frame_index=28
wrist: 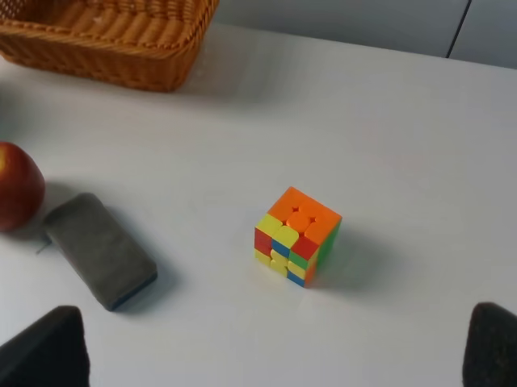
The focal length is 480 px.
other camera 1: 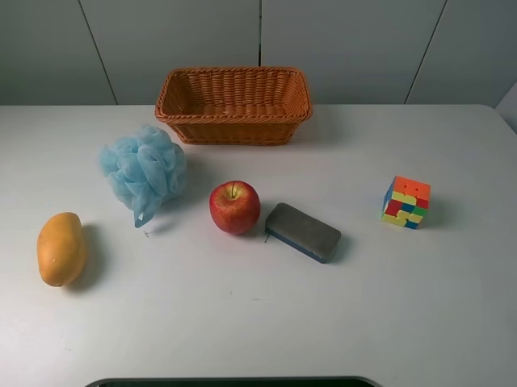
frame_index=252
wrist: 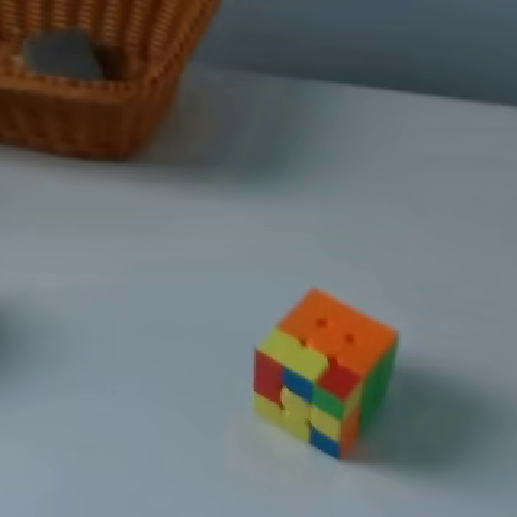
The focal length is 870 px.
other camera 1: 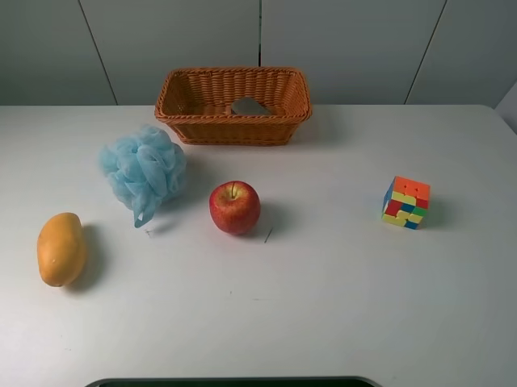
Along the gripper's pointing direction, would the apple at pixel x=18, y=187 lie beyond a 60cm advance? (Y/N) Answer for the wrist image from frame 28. N
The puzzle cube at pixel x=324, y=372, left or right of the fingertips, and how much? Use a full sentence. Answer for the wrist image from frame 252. Seen from the wrist camera, the puzzle cube at pixel x=324, y=372 is offset from the fingertips by 4.8cm to the right.
